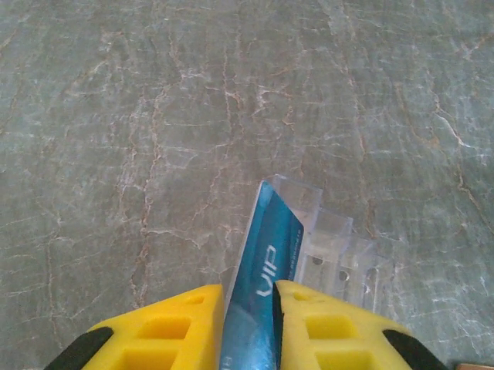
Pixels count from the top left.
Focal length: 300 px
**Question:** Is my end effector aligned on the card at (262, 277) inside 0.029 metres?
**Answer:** Yep.

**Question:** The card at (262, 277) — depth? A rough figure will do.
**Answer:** 0.12 metres.

